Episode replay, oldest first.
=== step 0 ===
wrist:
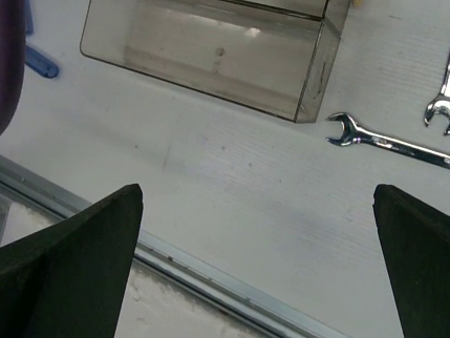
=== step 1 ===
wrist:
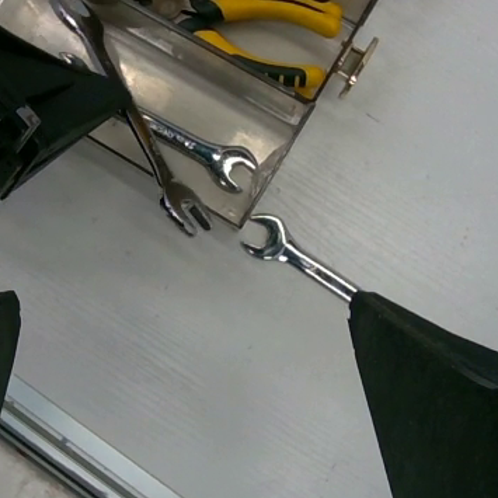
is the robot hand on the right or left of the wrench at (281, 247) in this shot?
left
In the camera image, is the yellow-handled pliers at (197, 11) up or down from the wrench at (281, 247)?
up
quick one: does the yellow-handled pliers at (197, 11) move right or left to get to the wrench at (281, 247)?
right
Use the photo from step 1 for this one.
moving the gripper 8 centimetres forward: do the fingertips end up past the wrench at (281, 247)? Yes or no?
no
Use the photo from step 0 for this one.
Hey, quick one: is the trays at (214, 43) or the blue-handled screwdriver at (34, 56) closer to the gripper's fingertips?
the trays
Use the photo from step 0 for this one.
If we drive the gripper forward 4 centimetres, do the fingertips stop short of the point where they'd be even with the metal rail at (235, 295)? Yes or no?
yes
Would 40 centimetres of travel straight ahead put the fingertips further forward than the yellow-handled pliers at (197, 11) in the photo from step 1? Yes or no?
yes
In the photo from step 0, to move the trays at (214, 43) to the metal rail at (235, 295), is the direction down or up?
down
